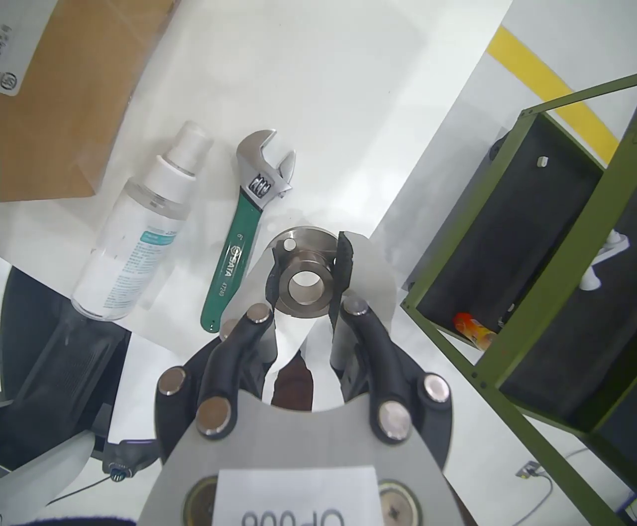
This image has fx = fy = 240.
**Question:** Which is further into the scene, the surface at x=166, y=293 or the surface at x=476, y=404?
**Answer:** the surface at x=476, y=404

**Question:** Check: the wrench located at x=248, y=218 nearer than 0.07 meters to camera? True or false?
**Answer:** false

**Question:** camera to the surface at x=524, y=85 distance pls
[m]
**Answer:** 0.676 meters

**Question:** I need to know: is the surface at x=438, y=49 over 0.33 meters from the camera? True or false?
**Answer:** false

